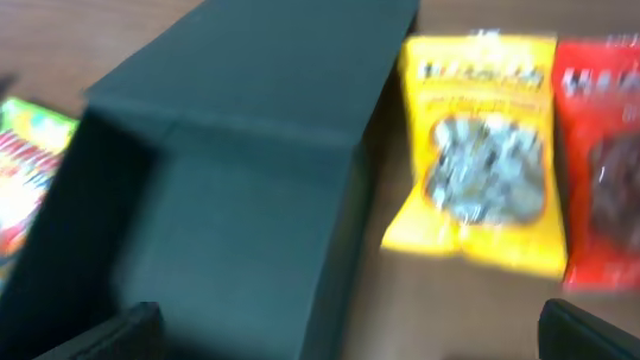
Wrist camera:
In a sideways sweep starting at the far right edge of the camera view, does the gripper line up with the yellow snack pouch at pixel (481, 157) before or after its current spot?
Before
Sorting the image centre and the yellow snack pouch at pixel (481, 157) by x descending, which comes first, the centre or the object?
The object
